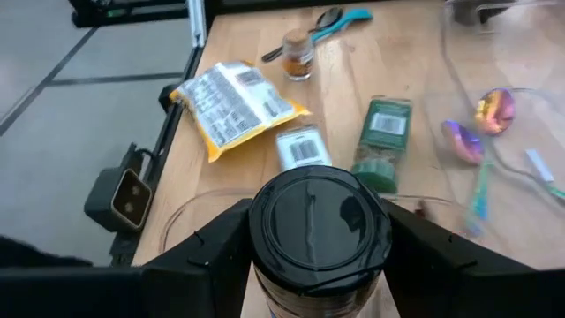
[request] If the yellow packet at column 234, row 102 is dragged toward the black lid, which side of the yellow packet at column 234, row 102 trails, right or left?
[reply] left
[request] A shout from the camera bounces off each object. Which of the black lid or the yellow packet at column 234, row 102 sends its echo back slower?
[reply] the yellow packet
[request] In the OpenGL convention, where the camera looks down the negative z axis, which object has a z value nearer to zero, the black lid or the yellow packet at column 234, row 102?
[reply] the black lid
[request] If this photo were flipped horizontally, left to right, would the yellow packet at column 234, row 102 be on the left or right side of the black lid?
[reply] right
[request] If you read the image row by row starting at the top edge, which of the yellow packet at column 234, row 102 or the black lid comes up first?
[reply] the yellow packet
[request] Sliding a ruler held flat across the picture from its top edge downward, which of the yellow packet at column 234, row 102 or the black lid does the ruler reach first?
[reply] the yellow packet
